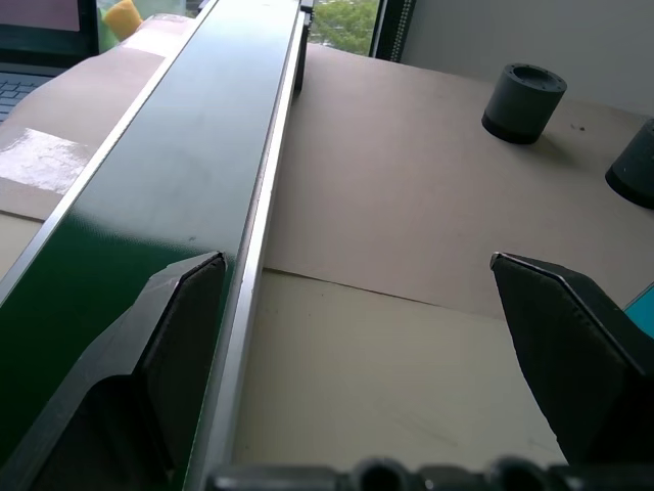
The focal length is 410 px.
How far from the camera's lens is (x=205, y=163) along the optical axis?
7.81 inches

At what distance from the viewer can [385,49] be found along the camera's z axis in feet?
2.471

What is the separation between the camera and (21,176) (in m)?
0.235

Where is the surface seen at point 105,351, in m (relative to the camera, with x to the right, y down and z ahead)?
(-0.034, 0.016, 0.061)

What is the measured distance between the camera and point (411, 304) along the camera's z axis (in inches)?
9.31

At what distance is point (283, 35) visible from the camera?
0.323 m

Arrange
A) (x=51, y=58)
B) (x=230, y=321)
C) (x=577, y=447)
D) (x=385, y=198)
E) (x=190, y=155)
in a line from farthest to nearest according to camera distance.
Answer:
(x=51, y=58) → (x=385, y=198) → (x=190, y=155) → (x=230, y=321) → (x=577, y=447)

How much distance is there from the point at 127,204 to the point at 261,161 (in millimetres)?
67

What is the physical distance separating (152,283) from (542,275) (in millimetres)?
78

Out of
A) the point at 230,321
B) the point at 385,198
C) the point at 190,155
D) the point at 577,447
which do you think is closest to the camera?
the point at 577,447

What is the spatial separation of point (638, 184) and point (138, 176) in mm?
379

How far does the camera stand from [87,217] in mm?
165

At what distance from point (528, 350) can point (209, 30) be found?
12.79 inches

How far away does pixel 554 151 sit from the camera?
1.266ft

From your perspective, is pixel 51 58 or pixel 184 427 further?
pixel 51 58

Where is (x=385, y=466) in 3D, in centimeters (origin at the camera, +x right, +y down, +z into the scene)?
(0.8, 3.1, 5.6)

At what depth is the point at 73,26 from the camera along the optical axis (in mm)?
405

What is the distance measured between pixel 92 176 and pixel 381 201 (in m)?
0.190

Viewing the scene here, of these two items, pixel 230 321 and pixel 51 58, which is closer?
pixel 230 321

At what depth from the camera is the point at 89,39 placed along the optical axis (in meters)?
0.410

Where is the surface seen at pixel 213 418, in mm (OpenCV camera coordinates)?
(-34, 52, 121)

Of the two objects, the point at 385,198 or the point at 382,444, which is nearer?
the point at 382,444

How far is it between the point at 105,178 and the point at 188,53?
0.465 feet
